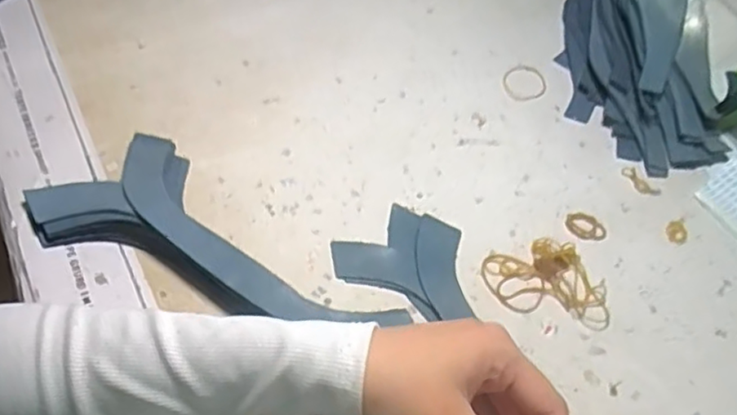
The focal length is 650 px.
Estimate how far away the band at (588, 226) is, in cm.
45.2
